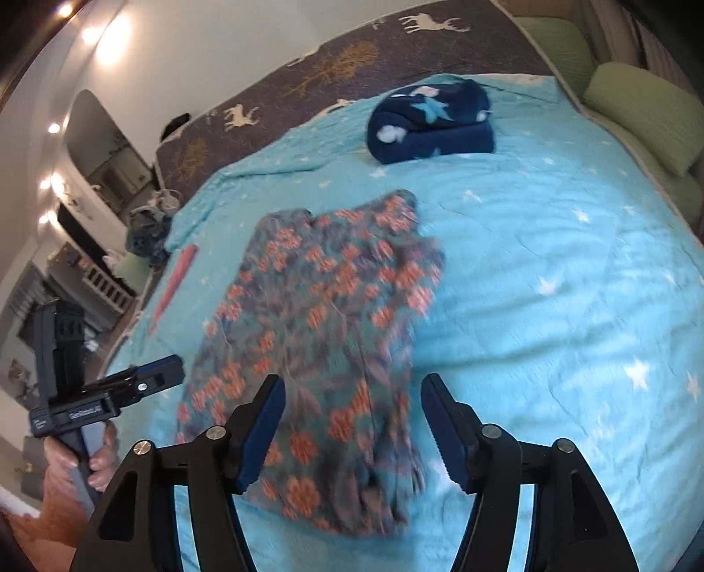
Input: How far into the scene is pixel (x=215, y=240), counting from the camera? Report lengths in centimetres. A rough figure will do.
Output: ~54 centimetres
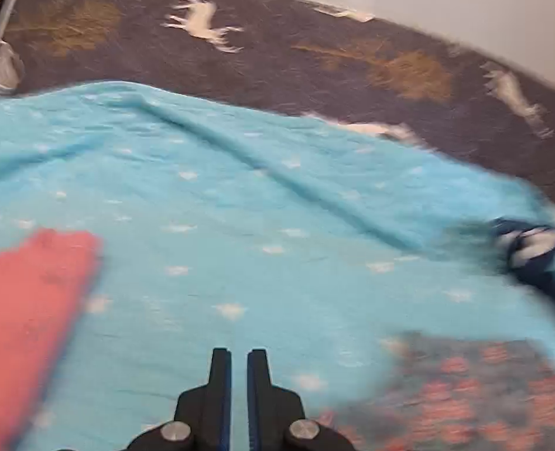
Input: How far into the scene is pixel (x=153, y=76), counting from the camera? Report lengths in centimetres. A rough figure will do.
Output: ~80 centimetres
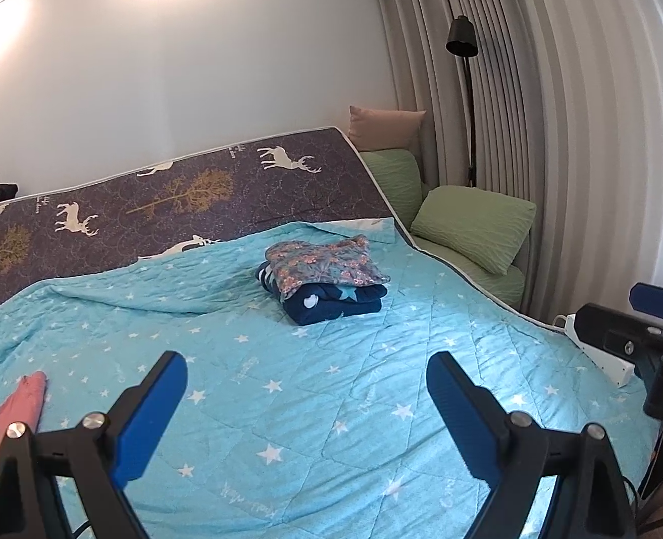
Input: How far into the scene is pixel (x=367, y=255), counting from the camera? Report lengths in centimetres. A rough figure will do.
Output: ~64 centimetres
